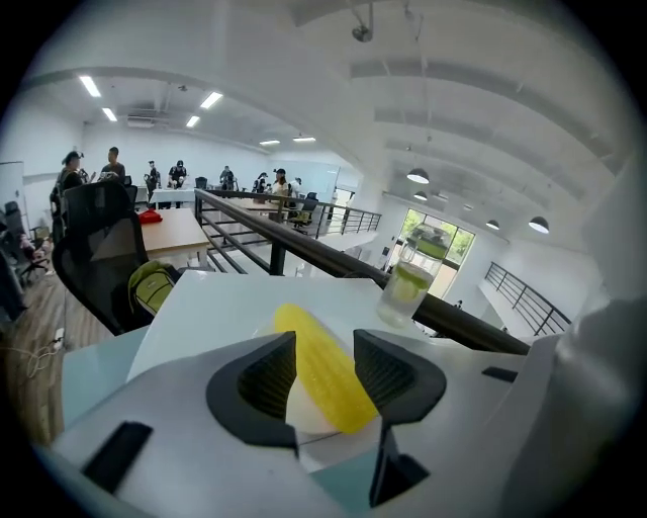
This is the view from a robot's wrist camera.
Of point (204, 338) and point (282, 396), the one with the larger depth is point (204, 338).
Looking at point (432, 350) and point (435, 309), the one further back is point (435, 309).
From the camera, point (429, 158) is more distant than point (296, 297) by 322.1 cm.
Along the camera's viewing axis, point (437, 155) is 320.4 cm out.
